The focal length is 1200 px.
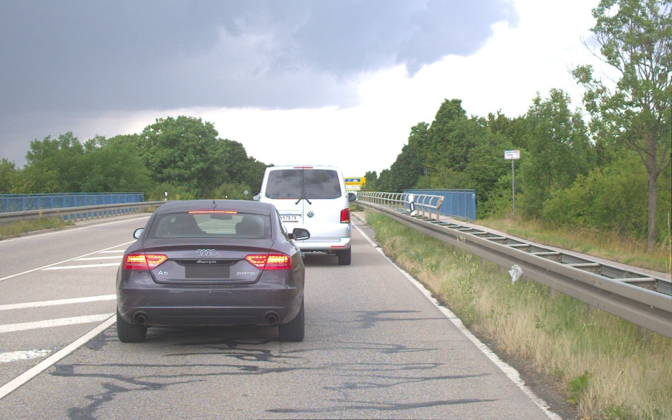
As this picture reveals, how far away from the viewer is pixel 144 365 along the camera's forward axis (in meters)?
10.4

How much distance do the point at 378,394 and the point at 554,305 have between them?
4996 mm

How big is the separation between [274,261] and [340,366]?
1211 millimetres

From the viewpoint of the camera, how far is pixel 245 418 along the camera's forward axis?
794cm

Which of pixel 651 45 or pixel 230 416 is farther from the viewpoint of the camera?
pixel 651 45

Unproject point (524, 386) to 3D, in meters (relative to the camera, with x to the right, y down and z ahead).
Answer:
(1.48, 1.40, 9.34)

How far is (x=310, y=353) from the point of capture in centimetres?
1125

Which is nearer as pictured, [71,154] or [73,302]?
[73,302]

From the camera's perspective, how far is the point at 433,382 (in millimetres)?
9491

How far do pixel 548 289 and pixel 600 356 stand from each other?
15.5 feet

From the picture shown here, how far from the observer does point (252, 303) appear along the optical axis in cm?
1082

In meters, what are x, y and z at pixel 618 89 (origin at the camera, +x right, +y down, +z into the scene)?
(6.56, -2.65, 27.58)

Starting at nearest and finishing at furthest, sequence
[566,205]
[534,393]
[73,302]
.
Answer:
[534,393]
[73,302]
[566,205]

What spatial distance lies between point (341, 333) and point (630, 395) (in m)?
5.50

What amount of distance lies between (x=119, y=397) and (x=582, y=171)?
33.8 metres

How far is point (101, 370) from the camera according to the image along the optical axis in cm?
1003

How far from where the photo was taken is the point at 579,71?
92.0ft

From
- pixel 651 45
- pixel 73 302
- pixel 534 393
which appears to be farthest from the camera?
pixel 651 45

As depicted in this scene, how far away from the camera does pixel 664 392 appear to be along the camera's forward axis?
7.71 meters

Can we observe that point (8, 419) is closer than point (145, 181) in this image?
Yes

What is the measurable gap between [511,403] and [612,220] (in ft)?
81.0

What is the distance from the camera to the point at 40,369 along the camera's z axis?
33.0 feet

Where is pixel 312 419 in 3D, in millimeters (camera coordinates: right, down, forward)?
(-140, 1410, 7986)
